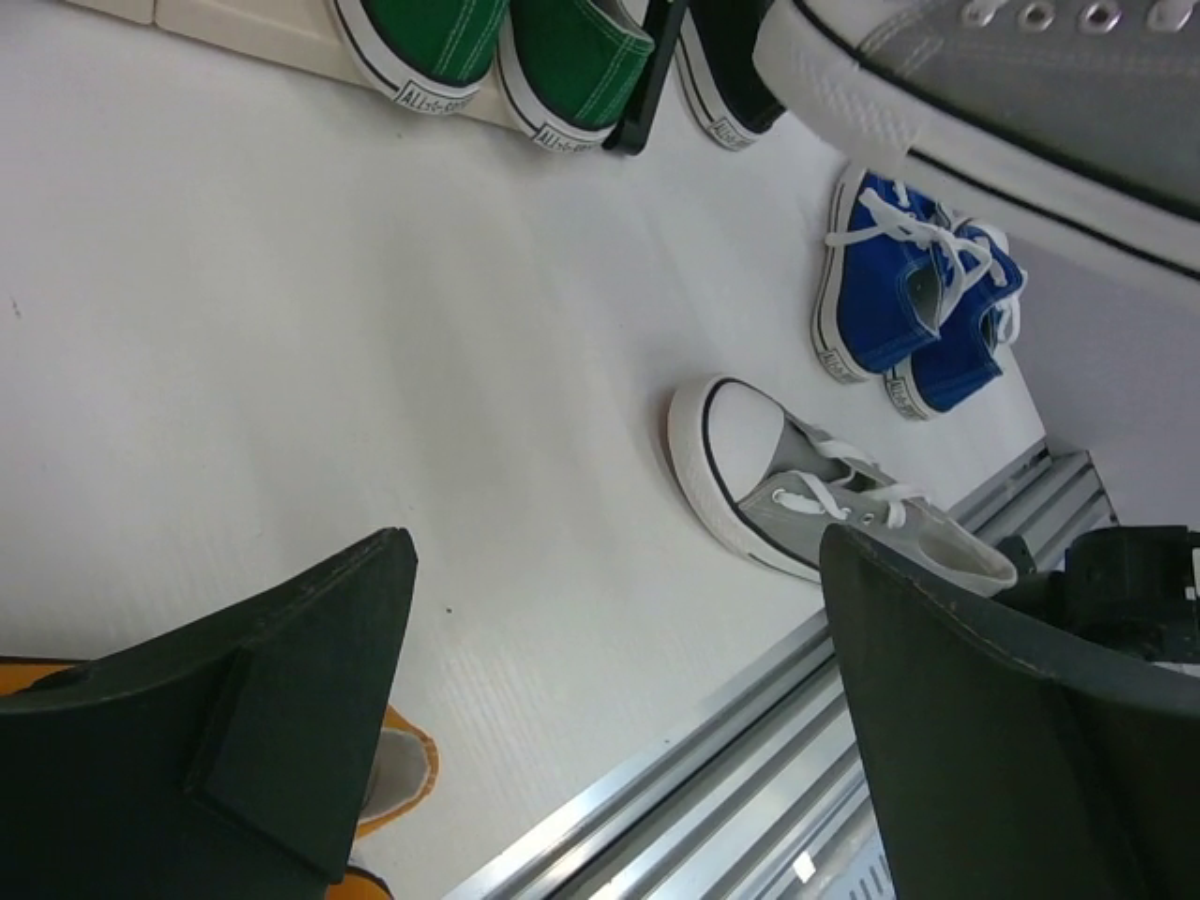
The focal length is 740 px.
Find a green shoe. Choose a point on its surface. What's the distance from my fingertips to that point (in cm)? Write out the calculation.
Where the fingertips would meet: pixel (614, 545), depth: about 14.9 cm
Green shoe: pixel (572, 55), depth: about 35.0 cm
Ahead = object depth - fingertip depth = 35.0 - 14.9 = 20.1 cm
Right of the fingertips: about -1.9 cm
Down from the fingertips: about -20.9 cm
Distance = sqrt(ahead^2 + right^2 + down^2) = sqrt(20.1^2 + (-1.9)^2 + (-20.9)^2) = 29.1 cm
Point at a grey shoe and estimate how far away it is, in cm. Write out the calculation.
Position in the image: (764, 477)
Opposite edges: (793, 575), (864, 456)
Span in the image = sqrt((864 - 793)^2 + (575 - 456)^2) = 139 px
True span: about 8.2 cm
Distance = focal length * true span / span in the image = 740 * 8.2 / 139 = 43.7 cm
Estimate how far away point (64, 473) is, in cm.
25.9
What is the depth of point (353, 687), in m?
0.116
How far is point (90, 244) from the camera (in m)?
0.282
